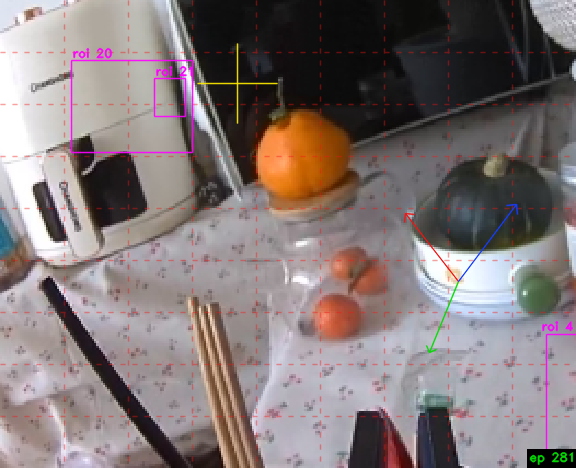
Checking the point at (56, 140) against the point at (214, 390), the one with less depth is the point at (214, 390).
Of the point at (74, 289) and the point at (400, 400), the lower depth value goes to the point at (400, 400).
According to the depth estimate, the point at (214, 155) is 706 millimetres from the camera.
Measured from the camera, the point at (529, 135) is 658 millimetres away.
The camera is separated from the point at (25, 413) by 676 millimetres.
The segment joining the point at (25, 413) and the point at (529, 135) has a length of 730 millimetres.
